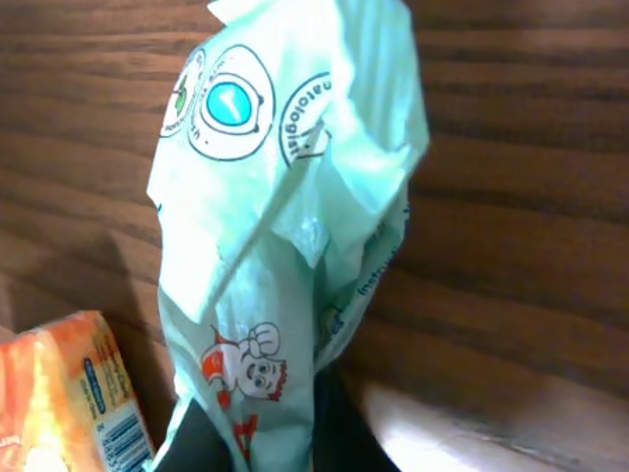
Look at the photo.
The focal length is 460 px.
* **the mint-green packet near column 278, row 197 camera distance (m):** 0.069
* **farther from viewpoint the spot at pixel column 48, row 153 vs the spot at pixel column 626, row 349:** spot at pixel column 48, row 153
* **farther from camera (the spot at pixel column 618, row 335 vs the spot at pixel column 41, row 193):** spot at pixel column 41, row 193
* **dist the spot at pixel column 41, row 193 to the mint-green packet near column 278, row 197 (m):** 0.098
* **camera proximity the spot at pixel column 242, row 99 vs the spot at pixel column 379, row 372:** spot at pixel column 242, row 99
* **the spot at pixel column 42, row 38 camera distance (m):** 0.123
* **measured distance the spot at pixel column 42, row 38 to the spot at pixel column 618, row 335 (m):** 0.155
* **line length the spot at pixel column 48, row 153 to the spot at pixel column 379, row 372 (m):** 0.110
